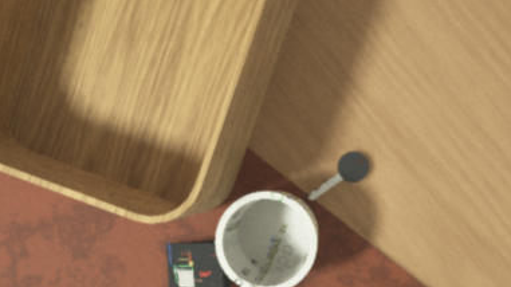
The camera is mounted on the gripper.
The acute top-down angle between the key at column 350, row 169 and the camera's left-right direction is 44 deg.
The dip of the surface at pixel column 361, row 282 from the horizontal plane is 0 deg.
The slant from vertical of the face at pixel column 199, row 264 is 62 deg.
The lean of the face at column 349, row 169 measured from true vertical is 90 deg.
